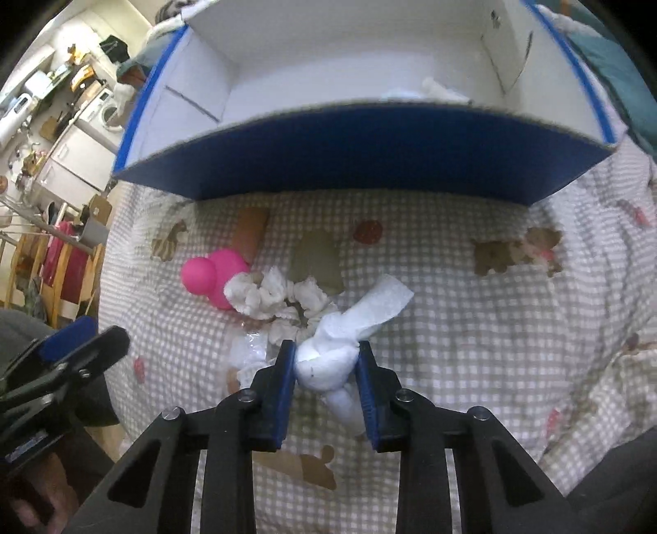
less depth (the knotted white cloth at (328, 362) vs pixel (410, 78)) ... knotted white cloth at (328, 362)
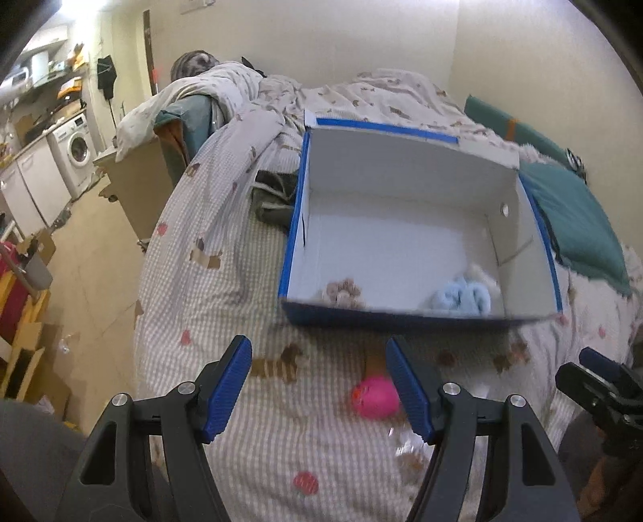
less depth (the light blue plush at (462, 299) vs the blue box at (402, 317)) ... blue box
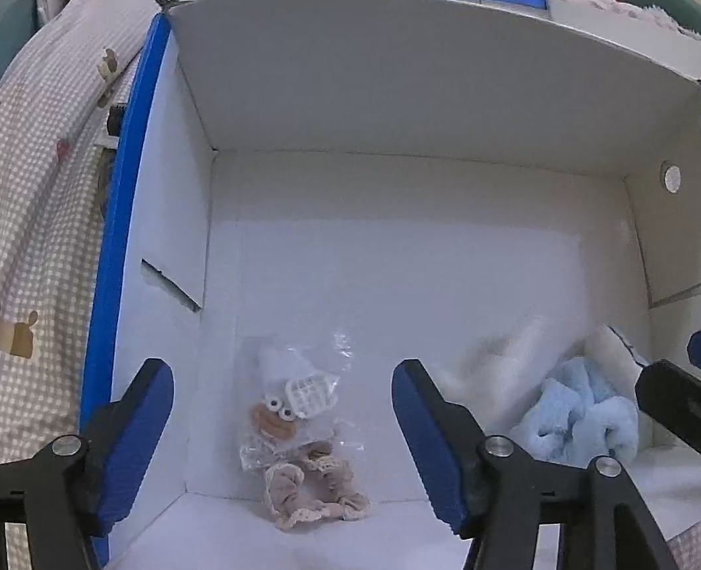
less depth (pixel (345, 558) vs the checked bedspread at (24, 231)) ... pixel (345, 558)
